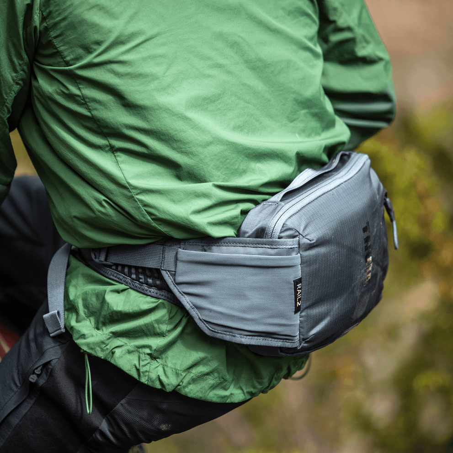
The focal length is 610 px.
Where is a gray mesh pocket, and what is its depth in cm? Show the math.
Pixel: (241, 295)
Opposite edges: (176, 271), (298, 317)
Span in the image = sqrt((298 - 176)^2 + (317 - 271)^2) = 130 px
True span: about 15.9 cm
Distance = focal length * true span / span in the image = 610 * 15.9 / 130 = 74.6 cm
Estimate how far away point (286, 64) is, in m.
0.809
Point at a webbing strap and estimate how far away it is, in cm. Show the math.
Pixel: (138, 255)
Opposite edges: (84, 249), (175, 257)
Span in the image = sqrt((175 - 84)^2 + (257 - 249)^2) = 91 px
True span: about 11.6 cm
Distance = focal length * true span / span in the image = 610 * 11.6 / 91 = 77.8 cm
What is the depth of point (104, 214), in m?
0.733
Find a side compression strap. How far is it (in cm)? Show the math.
Pixel: (57, 290)
Opposite edges: (52, 335), (64, 244)
Span in the image = sqrt((64 - 52)^2 + (335 - 244)^2) = 92 px
True span: about 12.4 cm
Distance = focal length * true span / span in the image = 610 * 12.4 / 92 = 82.2 cm
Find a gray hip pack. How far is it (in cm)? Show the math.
Pixel: (274, 263)
Opposite edges: (46, 316), (395, 236)
Span in the image = sqrt((395 - 46)^2 + (316 - 236)^2) = 358 px
True span: about 44.3 cm
Distance = focal length * true span / span in the image = 610 * 44.3 / 358 = 75.5 cm
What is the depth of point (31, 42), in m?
0.714
